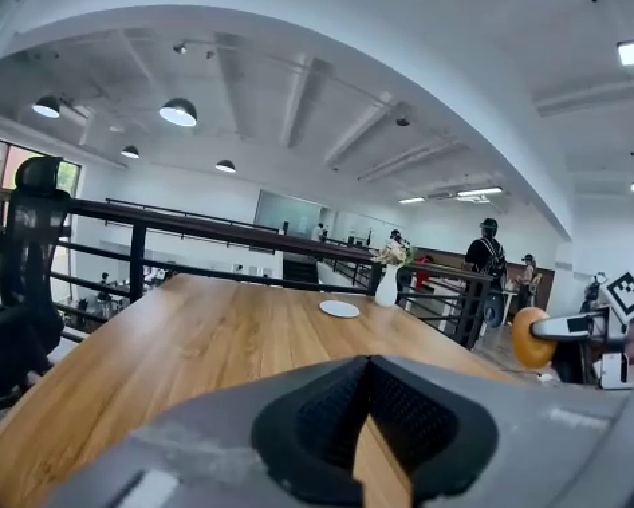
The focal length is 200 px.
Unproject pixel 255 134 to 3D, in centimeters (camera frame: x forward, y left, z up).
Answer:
(562.6, 195.9, 353.4)

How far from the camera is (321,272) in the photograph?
6.037 metres

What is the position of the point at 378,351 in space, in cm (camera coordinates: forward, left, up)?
(50.4, -16.0, -27.0)

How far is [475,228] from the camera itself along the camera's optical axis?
436.5cm

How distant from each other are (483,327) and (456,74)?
136.03 inches

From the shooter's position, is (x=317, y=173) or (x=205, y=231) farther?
(x=317, y=173)

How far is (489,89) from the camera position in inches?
49.45

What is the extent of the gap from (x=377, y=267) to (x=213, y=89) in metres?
5.178

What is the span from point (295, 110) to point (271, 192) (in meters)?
2.689

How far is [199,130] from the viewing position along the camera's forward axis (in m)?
5.547

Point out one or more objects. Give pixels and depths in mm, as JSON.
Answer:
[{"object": "person", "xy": [488, 260], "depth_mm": 1821}, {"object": "plate", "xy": [338, 310], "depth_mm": 761}]

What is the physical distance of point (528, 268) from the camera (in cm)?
316.6

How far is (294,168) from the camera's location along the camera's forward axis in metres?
6.377

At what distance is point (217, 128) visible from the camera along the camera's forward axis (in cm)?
535.3

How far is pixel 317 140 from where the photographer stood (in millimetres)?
5281

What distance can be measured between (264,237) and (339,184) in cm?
607.6

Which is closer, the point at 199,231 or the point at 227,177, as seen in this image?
the point at 199,231

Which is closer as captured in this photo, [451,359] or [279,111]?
[451,359]
